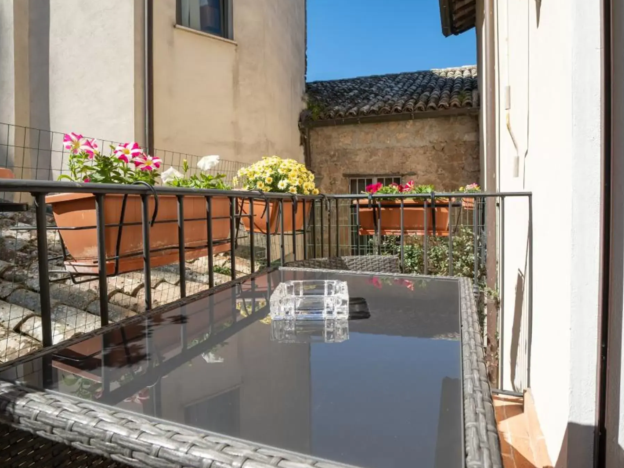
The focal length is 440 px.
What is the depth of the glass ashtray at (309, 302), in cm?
113.7
